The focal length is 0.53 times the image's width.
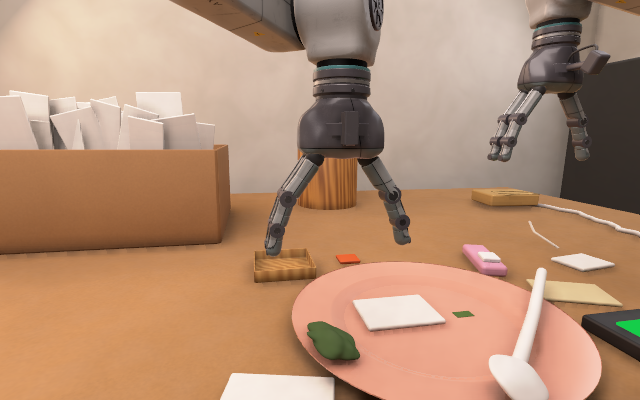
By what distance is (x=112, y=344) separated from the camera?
0.500 meters

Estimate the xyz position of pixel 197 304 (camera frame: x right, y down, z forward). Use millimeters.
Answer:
(-220, 187, 620)

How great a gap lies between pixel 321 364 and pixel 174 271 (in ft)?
1.551

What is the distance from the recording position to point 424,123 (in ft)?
7.186

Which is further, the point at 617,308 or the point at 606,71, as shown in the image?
the point at 606,71

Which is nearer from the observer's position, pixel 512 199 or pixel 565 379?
pixel 565 379

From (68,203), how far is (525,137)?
8.355ft

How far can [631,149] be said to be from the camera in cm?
190.4

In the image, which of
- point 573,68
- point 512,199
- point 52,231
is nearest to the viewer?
point 573,68

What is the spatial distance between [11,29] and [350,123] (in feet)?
7.194

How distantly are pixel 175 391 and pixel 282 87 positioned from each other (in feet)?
5.908

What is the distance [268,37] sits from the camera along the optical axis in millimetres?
339

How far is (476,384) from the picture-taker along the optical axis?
0.401 m

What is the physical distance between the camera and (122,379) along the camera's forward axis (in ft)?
1.409

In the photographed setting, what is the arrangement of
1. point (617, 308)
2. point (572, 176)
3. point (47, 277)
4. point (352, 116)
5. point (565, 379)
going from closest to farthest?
point (352, 116) → point (565, 379) → point (617, 308) → point (47, 277) → point (572, 176)

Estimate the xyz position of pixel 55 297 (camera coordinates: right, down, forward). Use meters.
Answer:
(-0.491, 0.181, 0.641)

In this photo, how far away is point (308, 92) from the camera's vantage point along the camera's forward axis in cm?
201.8

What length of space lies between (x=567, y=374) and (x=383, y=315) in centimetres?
24.4

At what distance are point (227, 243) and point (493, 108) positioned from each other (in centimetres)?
203.5

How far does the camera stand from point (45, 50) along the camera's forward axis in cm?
173.3

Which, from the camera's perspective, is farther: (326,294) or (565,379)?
(326,294)

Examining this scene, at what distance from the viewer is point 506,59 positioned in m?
2.218

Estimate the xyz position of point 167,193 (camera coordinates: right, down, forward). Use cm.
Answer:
(-40.0, -1.7, 90.6)
